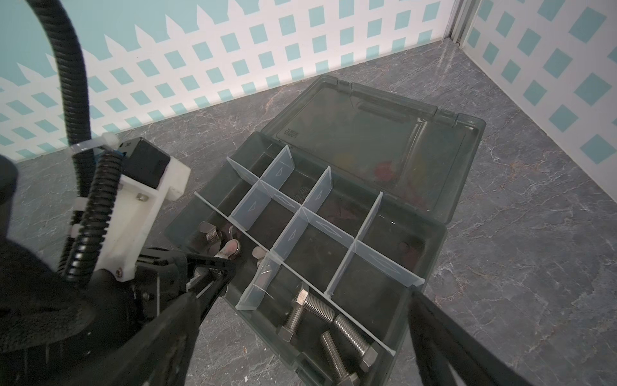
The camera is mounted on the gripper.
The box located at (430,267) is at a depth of 21.6cm.
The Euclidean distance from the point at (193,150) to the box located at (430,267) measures 43.3cm.
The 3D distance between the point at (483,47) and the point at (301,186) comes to 47.0cm.
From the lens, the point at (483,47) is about 44.4cm away.
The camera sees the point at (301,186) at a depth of 34.1cm.
